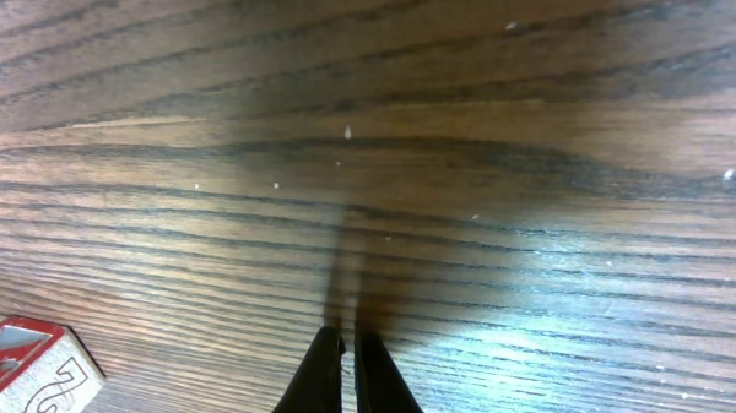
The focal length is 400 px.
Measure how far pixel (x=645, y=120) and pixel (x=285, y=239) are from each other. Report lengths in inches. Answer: approximately 2.6 inches
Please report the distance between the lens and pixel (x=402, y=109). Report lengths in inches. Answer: approximately 2.5 inches
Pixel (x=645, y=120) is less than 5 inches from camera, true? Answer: yes
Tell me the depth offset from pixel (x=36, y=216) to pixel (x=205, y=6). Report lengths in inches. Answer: approximately -1.7 inches
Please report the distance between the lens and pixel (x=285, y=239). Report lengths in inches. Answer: approximately 3.3 inches
